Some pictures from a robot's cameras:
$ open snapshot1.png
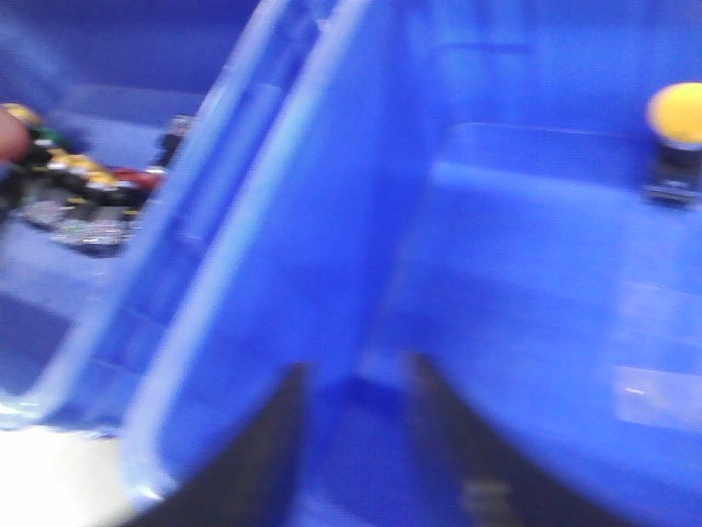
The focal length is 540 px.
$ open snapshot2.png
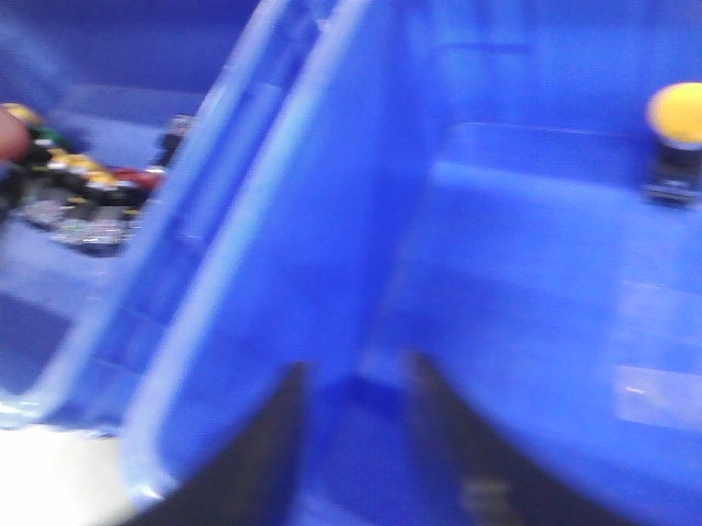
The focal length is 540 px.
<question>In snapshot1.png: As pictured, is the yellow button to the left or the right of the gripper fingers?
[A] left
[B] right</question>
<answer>[B] right</answer>
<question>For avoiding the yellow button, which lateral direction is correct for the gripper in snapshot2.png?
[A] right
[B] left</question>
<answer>[B] left</answer>
